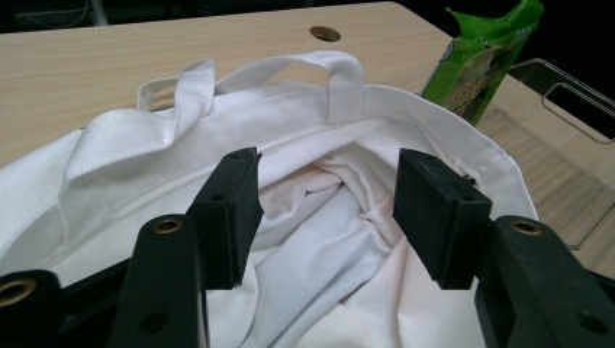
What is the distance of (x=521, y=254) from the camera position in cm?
6.3

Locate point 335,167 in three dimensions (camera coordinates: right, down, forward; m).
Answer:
(0.023, -0.005, 0.258)

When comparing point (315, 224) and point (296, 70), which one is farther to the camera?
point (296, 70)

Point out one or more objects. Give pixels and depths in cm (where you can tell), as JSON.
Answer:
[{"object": "green packet", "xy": [482, 58], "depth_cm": 23.0}, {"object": "tray", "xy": [573, 115]}]

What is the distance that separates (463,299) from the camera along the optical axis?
0.651ft

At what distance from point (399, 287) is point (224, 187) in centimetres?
17.0

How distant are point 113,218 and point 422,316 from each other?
18.9 cm

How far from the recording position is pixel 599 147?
0.421 meters

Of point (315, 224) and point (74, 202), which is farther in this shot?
point (315, 224)

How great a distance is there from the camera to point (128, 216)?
161mm

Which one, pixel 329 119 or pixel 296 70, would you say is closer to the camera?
pixel 329 119

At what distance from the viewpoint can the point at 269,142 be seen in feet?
0.694

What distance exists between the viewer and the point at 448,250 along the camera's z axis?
8.1 cm

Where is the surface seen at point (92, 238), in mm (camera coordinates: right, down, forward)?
(-100, 30, 145)

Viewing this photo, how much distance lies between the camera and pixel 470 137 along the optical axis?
20.5 centimetres

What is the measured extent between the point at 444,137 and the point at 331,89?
3.34 inches

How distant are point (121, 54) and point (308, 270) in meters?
0.321

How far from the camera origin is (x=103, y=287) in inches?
2.73
